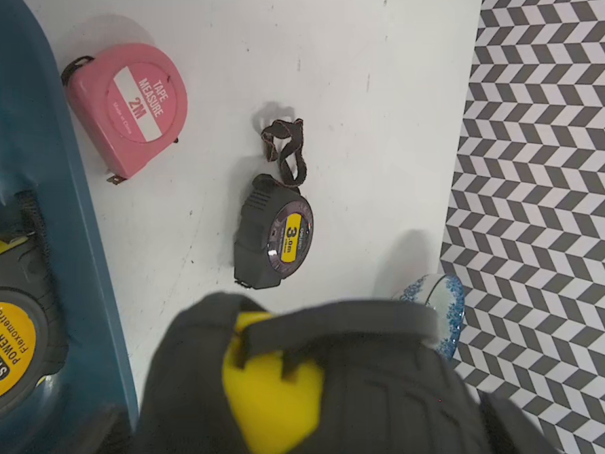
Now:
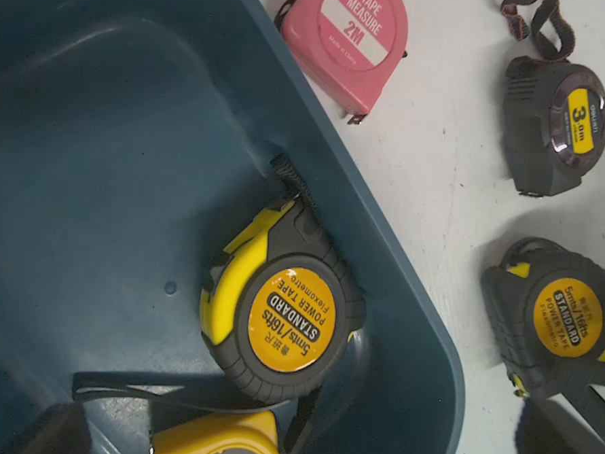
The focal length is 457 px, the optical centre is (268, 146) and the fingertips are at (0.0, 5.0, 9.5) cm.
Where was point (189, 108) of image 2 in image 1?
out of view
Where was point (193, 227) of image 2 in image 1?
out of view
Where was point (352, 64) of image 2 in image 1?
[127, 132]
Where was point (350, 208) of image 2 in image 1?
[79, 257]
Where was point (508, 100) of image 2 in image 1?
[247, 204]
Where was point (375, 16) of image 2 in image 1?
[160, 102]
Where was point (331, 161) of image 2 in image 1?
[74, 210]
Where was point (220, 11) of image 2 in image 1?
[8, 38]
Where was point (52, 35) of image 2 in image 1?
out of view
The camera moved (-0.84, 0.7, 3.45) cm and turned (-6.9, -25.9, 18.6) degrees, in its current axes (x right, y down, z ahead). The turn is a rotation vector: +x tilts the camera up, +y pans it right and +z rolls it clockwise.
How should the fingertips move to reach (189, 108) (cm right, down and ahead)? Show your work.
In image 1: out of view, so can't triangulate
Estimated depth: about 21.6 cm
Right of the camera = (x - centre x) * depth / focal length = (189 - 268) * 21.6 / 457 = -3.7 cm
Down from the camera = (y - centre y) * depth / focal length = (108 - 146) * 21.6 / 457 = -1.8 cm
Offset = (right, down, depth) - fingertips = (-3.7, -1.8, 21.6) - (0.0, 5.0, 9.5) = (-3.7, -6.8, 12.1) cm
Between the fingers? no
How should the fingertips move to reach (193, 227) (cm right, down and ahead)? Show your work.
In image 1: out of view, so can't triangulate
Estimated depth: about 22.0 cm
Right of the camera: about -3.6 cm
Down from the camera: about 3.7 cm
Offset = (right, down, depth) - fingertips = (-3.6, 3.7, 22.0) - (0.0, 5.0, 9.5) = (-3.6, -1.3, 12.5) cm
Between the fingers? no
